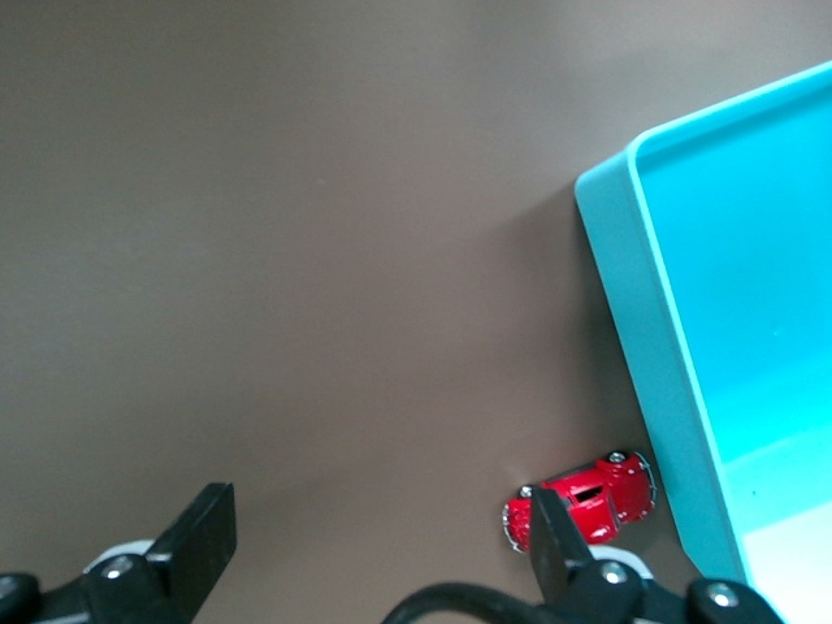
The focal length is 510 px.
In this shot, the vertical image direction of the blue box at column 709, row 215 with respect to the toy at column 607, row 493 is up.
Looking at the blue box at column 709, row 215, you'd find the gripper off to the left in this shot.
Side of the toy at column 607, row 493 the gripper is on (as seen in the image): left
